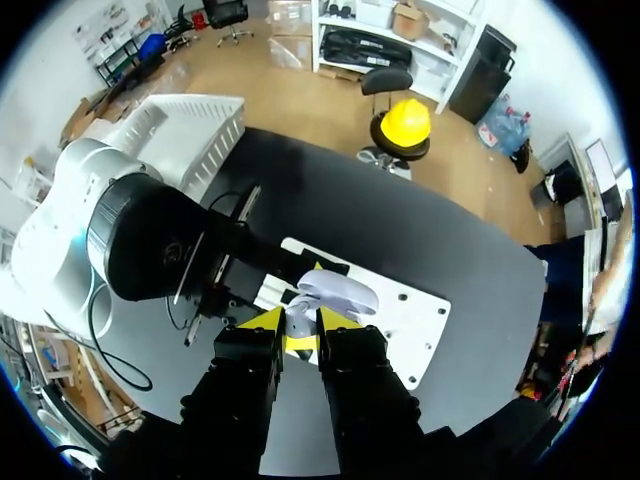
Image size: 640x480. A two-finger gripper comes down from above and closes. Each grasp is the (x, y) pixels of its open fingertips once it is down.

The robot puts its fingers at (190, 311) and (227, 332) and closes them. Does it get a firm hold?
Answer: Yes

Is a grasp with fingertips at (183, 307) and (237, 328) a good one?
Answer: Yes

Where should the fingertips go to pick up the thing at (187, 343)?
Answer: [[199, 362], [216, 291]]

